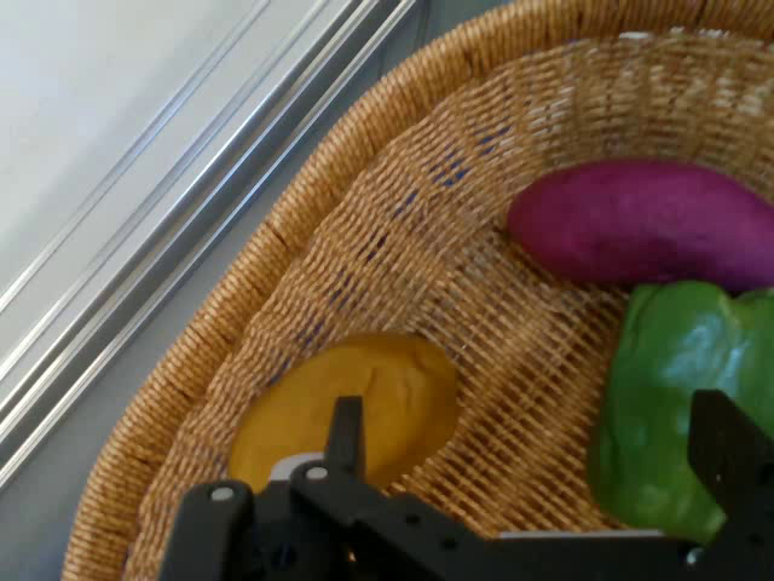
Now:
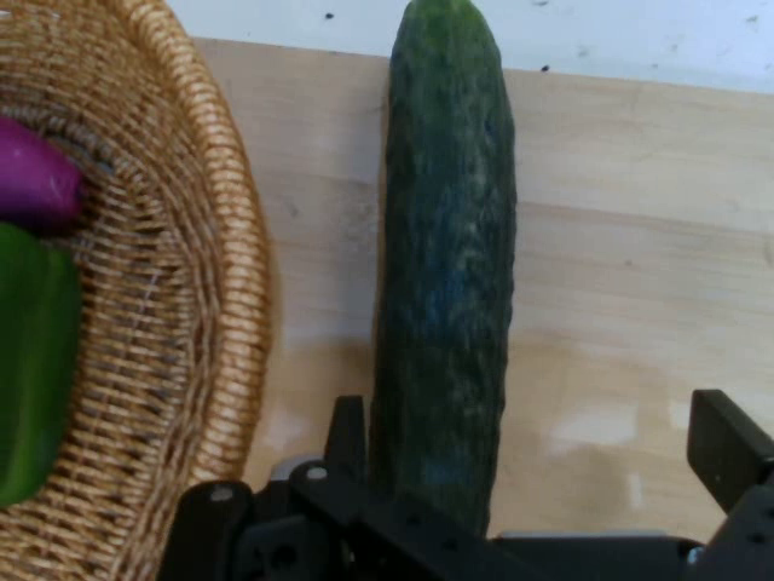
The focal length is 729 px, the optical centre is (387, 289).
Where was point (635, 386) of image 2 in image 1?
out of view
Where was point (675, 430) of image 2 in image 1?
out of view
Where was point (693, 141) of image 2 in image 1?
out of view
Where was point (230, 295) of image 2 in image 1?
out of view
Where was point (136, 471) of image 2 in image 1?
out of view
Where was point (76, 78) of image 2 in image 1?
out of view
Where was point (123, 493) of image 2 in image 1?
out of view
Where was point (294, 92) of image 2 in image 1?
out of view
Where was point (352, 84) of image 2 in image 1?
out of view
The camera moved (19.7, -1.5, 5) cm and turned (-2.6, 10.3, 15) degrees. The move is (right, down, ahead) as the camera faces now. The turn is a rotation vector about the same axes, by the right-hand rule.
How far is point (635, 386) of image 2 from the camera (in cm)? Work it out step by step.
Same point in image 1: out of view, so can't triangulate
Estimated depth: about 22.5 cm
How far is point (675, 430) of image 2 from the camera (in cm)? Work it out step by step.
Same point in image 1: out of view, so can't triangulate
Estimated depth: about 22.1 cm
